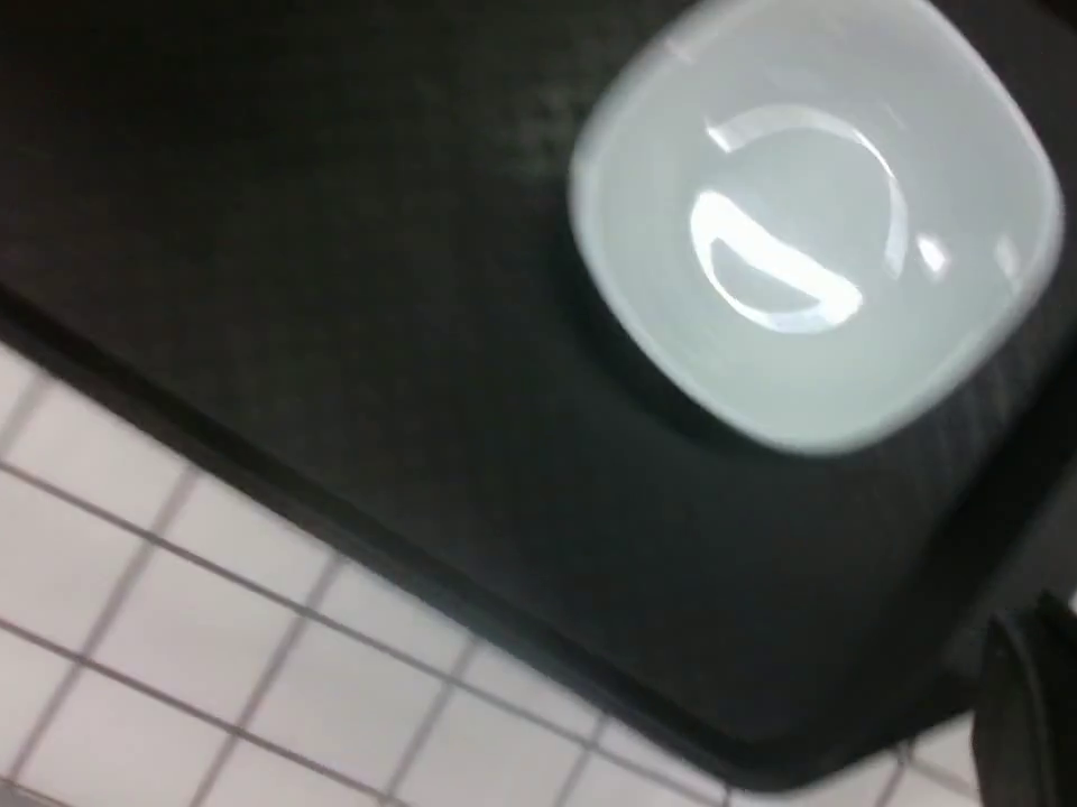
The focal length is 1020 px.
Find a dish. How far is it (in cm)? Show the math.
Pixel: (817, 223)
Edges: (647, 357), (979, 57)
Size in pixels = √((979 - 647)² + (357 - 57)²) = 447 px
Physical size ≈ 13.6 cm
Depth = focal length × physical size / size in pixels = 1020 × 13.6 / 447 = 31.0 cm
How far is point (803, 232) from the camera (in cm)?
32.1
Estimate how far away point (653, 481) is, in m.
0.322
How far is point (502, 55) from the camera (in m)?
0.308
